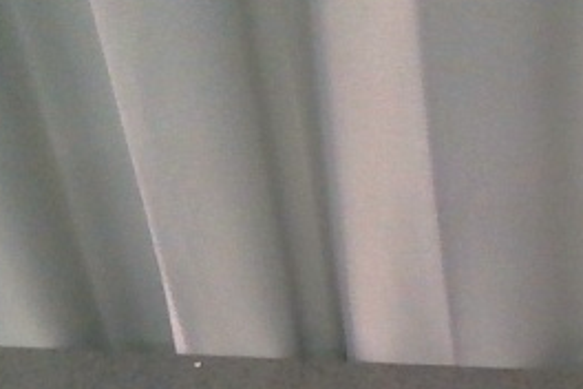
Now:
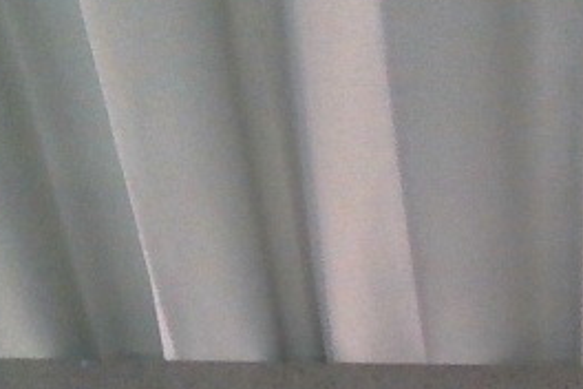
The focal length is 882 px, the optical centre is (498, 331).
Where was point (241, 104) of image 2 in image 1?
[260, 84]
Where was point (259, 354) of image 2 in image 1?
[276, 350]
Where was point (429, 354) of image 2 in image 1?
[457, 355]
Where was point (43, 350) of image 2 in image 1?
[48, 338]
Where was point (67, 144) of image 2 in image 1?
[73, 121]
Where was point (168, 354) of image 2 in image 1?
[180, 347]
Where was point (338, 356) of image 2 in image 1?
[360, 355]
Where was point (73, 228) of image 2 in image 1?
[81, 210]
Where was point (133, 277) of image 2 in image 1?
[143, 265]
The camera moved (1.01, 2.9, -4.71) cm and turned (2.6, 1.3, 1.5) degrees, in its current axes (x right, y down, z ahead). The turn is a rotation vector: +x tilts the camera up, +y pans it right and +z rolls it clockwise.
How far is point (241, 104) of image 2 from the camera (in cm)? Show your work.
Match in image 1: (260, 84)
Lens distortion: small
Without the rotation = (260, 84) rotated by (-2.6, -1.3, -1.5) degrees = (235, 132)
Disparity in y = 132 - 104 = 28 px
Pixels from centre = 132 - 331 = -199 px
Depth = (focal length * move down - pixels from centre * move ahead) / disparity = (882 * 2.9 - (-199) * (-4.71)) / 28 = (2557.8 - 937.29) / 28 = 1620.51 / 28 = 57.9 cm
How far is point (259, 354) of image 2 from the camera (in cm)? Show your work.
Match in image 1: (276, 350)
Lens distortion: small
Without the rotation = (276, 350) rotated by (-2.6, -1.3, -1.5) degrees = (255, 396)
Disparity in y = 396 - 354 = 42 px
Pixels from centre = 396 - 331 = 65 px
Depth = (focal length * move down - pixels from centre * move ahead) / disparity = (882 * 2.9 - 65 * (-4.71)) / 42 = (2557.8 - (-306.15)) / 42 = 2863.95 / 42 = 68.2 cm
